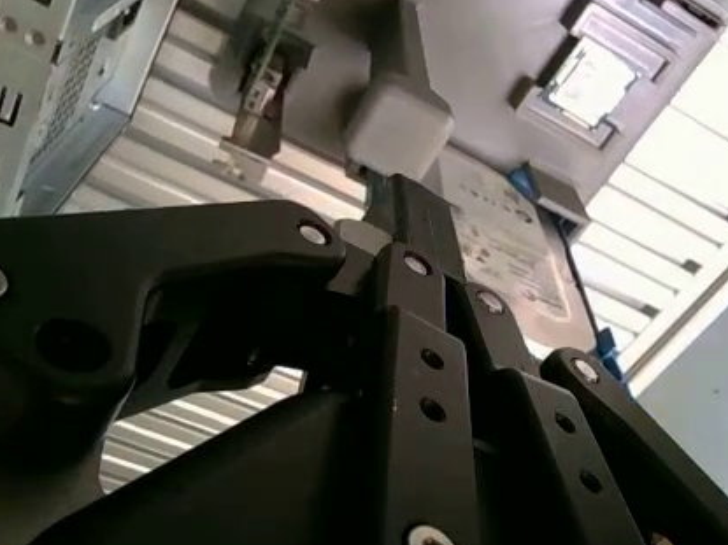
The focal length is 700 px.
Could you check if the point at x=476, y=25 is closer to the camera than 0.6m? Answer yes or no.

yes

Next: the point at x=607, y=332 or the point at x=702, y=447, which is closer to the camera?

The point at x=607, y=332 sits closer.

Which one's further back, the point at x=332, y=60 or the point at x=27, y=113?

Looks like the point at x=332, y=60.

Verify: the point at x=423, y=11 has smaller depth from the camera than the point at x=100, y=505. Answer yes or no.

no

Roughly how far is the point at x=332, y=60 from the point at x=476, y=25 in the actual scene?

About 0.073m, straight-line.

What's the 3D distance the point at x=27, y=113 to the point at x=607, y=332?

Just about 0.232m.

